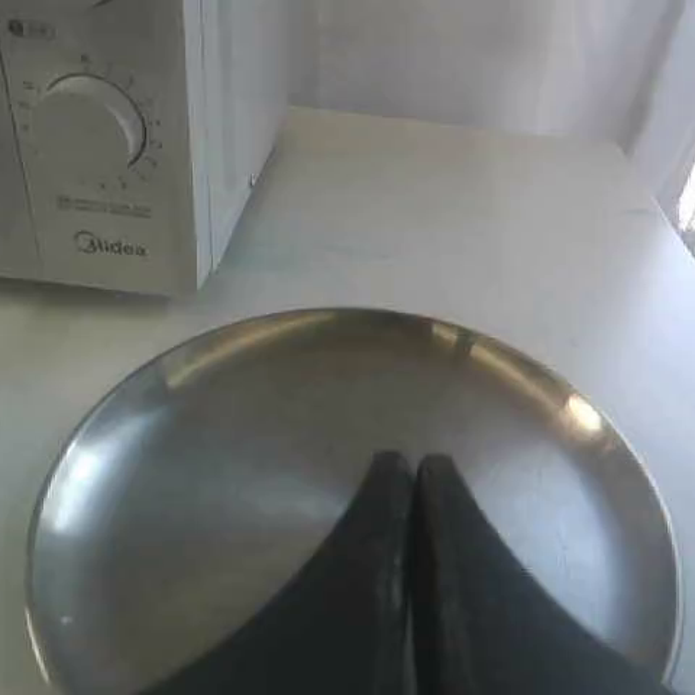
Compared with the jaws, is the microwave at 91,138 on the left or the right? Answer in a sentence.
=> Compared with the jaws, the microwave at 91,138 is off to the left.
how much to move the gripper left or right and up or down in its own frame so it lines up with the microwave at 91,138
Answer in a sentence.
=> To center the microwave at 91,138 on the tool axis, the gripper moves 14.4 centimetres to the left and 3.4 centimetres up.
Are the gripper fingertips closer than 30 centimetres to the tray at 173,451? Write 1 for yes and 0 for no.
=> 1
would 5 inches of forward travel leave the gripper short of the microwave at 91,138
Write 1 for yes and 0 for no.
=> 1
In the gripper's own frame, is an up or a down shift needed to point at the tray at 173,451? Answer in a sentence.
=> For pointing at the tray at 173,451, the required vertical shift in the tool frame is down.
